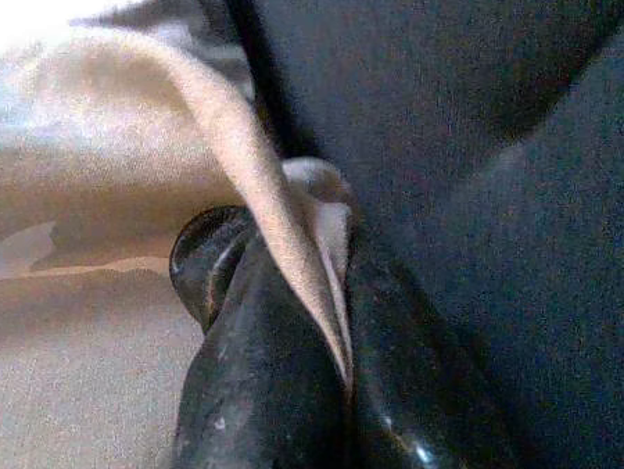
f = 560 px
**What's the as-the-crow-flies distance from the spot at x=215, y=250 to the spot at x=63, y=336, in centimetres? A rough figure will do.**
They're about 4 centimetres apart.

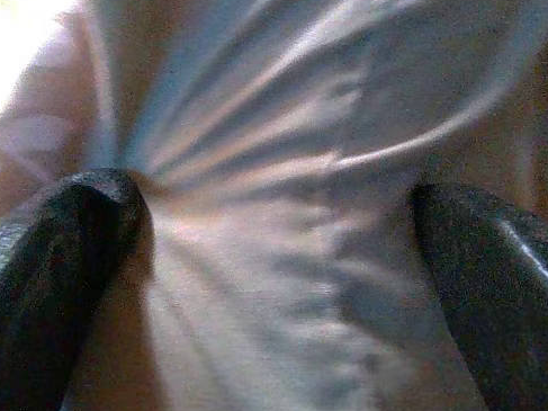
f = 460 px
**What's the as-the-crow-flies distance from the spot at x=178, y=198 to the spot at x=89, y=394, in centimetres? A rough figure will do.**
They're about 4 centimetres apart.

